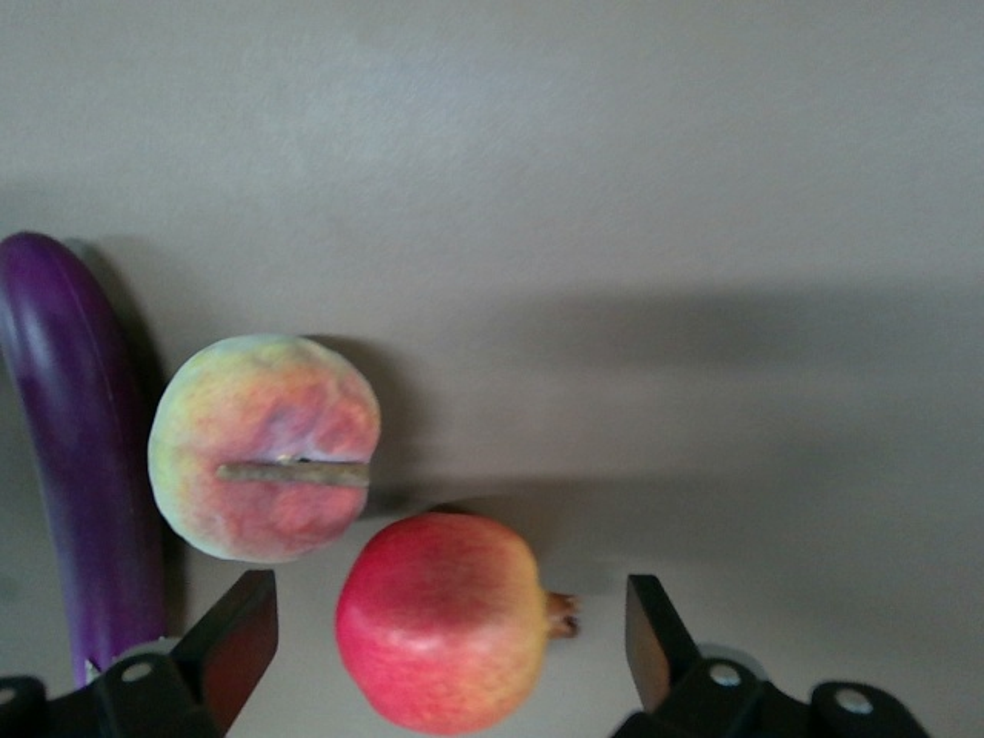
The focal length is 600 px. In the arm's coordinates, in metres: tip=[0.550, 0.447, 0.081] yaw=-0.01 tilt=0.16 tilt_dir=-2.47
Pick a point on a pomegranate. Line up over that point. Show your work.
Pomegranate: at (443, 623)
Going straight down, the gripper lands at: (493, 472)
Error right in the image ≈ -0.009 m
Error up in the image ≈ -0.026 m
Image right, in the arm's axes = (cos(yaw), sin(yaw)) = (cos(-0.01), sin(-0.01)) = (1.000, -0.010)
Image up, in the arm's axes = (-sin(yaw), cos(yaw)) = (0.010, 1.000)
Move = error right × image right + error up × image up = -0.009 × (1.000, -0.010) + (-0.026) × (0.010, 1.000) = (-0.009, -0.026) m
Goal = tip + move = (0.550, 0.447) + (-0.009, -0.026) = (0.541, 0.421) m
Distance to move = √((-0.009)² + (-0.026)²) = 0.028 m
Lined up to begin with (within 0.02 m)? 0.028 ≥ 0.02, so no
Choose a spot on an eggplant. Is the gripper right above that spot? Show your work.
Eggplant: at (77, 446)
Going straight down, the gripper lands at: (493, 472)
Error right in the image ≈ -0.155 m
Error up in the image ≈ 0.017 m
Image right, in the arm's axes = (cos(yaw), sin(yaw)) = (cos(-0.01), sin(-0.01)) = (1.000, -0.010)
Image up, in the arm's axes = (-sin(yaw), cos(yaw)) = (0.010, 1.000)
Move = error right × image right + error up × image up = -0.155 × (1.000, -0.010) + 0.017 × (0.010, 1.000) = (-0.155, 0.019) m
Goal = tip + move = (0.550, 0.447) + (-0.155, 0.019) = (0.395, 0.466) m
Distance to move = √((-0.155)² + 0.019²) = 0.156 m
Lined up (within 0.02 m)? 0.156 ≥ 0.02, so no
